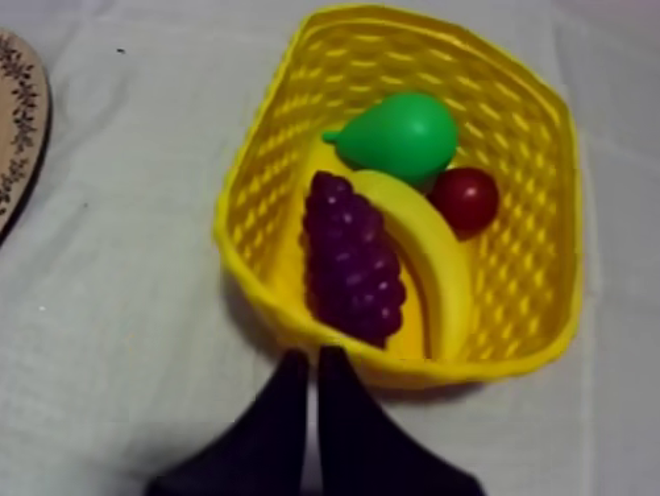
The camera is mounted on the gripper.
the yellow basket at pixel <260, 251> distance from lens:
27 centimetres
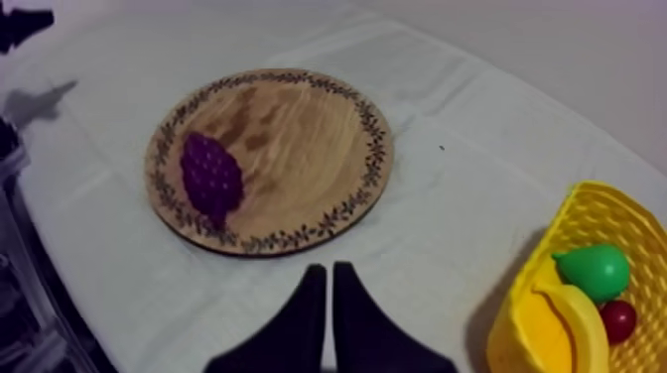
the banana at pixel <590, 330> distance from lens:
30 centimetres
